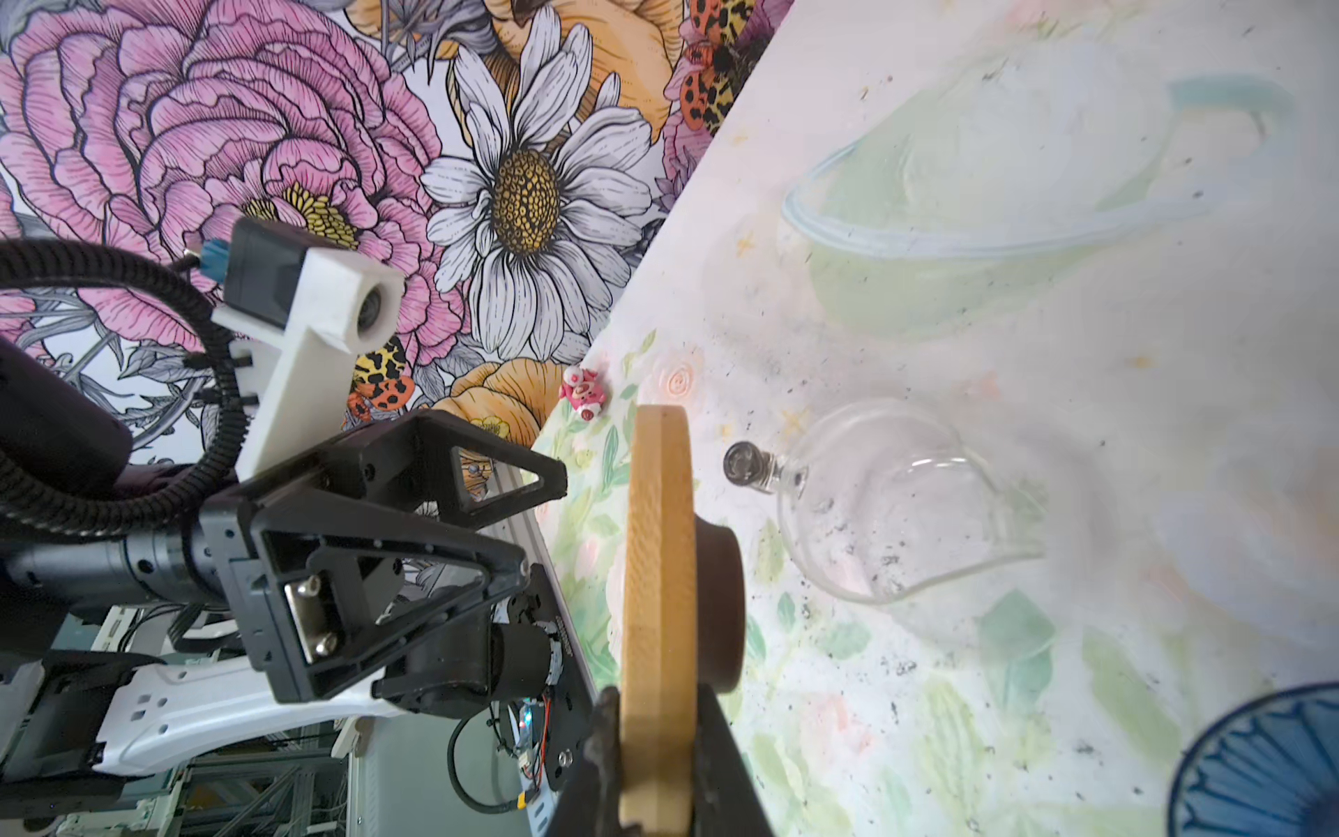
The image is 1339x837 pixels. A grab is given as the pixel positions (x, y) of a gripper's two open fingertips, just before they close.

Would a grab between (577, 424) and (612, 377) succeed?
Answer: Yes

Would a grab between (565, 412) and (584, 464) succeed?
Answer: No

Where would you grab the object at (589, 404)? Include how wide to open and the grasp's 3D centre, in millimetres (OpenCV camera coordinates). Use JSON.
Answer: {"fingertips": [[573, 423], [605, 359]], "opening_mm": 78, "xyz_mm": [-77, -54, 537]}

